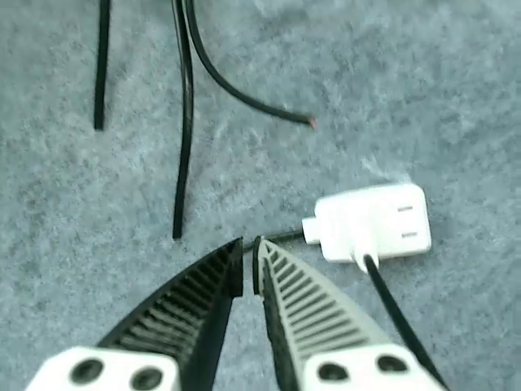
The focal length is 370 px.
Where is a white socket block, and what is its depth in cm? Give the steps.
Pixel: (376, 224)
Edges: (307, 241), (427, 217)
Span in pixels = √((427 − 307)² + (241 − 217)²) = 122 px
Actual span ≈ 5.4 cm
Depth = focal length × actual span ÷ span in pixels = 370 × 5.4 ÷ 122 = 16.4 cm
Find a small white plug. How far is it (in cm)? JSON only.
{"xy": [311, 229], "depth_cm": 17.6}
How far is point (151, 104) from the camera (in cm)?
18.1
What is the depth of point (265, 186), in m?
0.183
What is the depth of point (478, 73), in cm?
16.3
